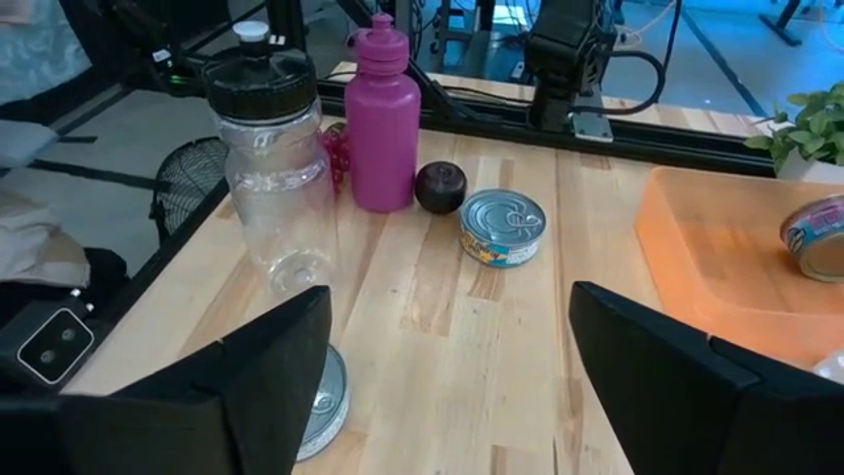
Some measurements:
Input: If paper is unrolled rightward across the image from beyond both, which of the dark round fruit at pixel <441, 178> or the black lid vanishes under it first?
Output: the black lid
Input: Suppose you list the objects from nearest to farthest relative to the camera. Is the dark round fruit at pixel <441, 178> listed earlier than the black lid?
Output: no
Input: If the robot was trying to centre the black lid, did its aim overshoot to the left?
Output: no
Input: A time-of-flight sensor at the camera times light round trips. Which gives the shorter round trip: the black lid or the pink bottle at pixel <383, 93>?
Output: the black lid
